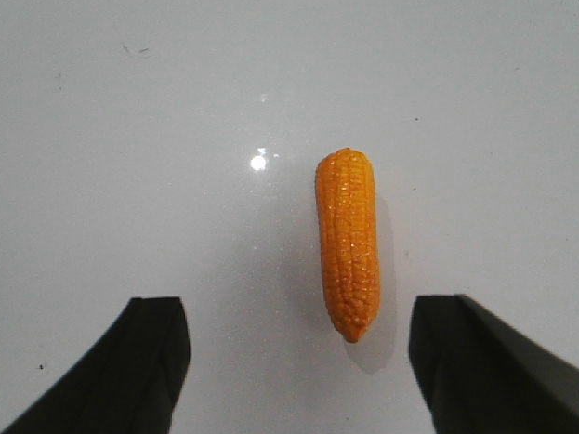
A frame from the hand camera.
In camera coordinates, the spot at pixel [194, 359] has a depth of 33.4 centimeters.
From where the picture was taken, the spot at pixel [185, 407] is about 32.3 centimeters away.
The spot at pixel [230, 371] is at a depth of 32.7 centimeters.
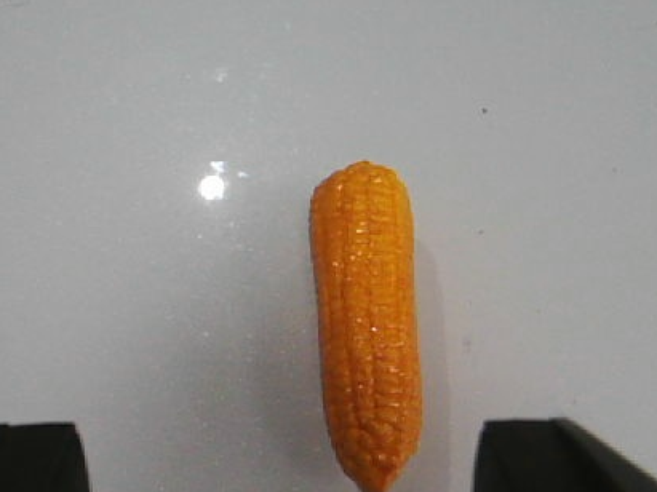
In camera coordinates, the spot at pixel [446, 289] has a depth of 35.3 centimeters.
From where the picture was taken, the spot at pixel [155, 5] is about 44.2 centimeters away.
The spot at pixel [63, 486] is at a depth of 9.7 centimeters.
